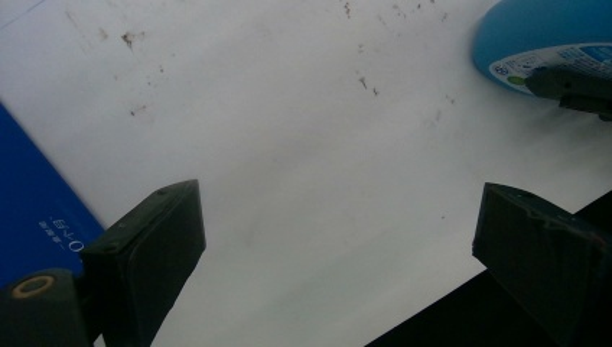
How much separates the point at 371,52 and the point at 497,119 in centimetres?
9.8

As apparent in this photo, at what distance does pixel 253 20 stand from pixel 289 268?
160 millimetres

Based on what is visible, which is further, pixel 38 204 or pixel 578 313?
pixel 38 204

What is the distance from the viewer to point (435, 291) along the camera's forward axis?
0.748ft

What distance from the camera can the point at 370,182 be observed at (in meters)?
0.210

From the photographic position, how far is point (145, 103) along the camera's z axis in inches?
7.45

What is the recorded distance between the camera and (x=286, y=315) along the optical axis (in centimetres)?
22.0

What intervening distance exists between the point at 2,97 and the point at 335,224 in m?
0.215

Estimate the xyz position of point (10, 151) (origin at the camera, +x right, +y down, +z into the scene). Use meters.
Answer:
(-0.169, -0.013, 0.178)

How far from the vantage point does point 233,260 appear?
0.210 m

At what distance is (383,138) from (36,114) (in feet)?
0.697

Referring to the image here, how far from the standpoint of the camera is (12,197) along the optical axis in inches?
6.92

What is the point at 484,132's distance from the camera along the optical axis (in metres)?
0.212

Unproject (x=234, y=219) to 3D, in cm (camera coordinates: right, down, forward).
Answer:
(-4.7, 2.9, 20.5)

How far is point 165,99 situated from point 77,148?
6.2 centimetres

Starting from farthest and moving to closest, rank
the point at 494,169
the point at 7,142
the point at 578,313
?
the point at 494,169
the point at 7,142
the point at 578,313

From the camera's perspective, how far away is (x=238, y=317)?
217mm

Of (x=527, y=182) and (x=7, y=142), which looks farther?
(x=527, y=182)

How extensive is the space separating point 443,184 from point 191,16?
19.3 centimetres

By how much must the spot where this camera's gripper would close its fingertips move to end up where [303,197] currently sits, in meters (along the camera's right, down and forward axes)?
(-0.011, 0.008, 0.094)

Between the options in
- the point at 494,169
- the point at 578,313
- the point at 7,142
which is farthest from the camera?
the point at 494,169

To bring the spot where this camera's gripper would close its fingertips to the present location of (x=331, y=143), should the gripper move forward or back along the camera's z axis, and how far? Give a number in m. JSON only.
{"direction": "forward", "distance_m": 0.090}

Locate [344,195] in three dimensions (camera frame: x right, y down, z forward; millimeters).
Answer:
(25, 15, 210)

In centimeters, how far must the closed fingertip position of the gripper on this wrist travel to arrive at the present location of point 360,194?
10.1

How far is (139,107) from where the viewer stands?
0.189 m

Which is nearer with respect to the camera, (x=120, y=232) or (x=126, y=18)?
(x=120, y=232)

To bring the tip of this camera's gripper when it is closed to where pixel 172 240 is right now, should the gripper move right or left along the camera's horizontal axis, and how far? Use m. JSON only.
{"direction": "left", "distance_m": 0.043}
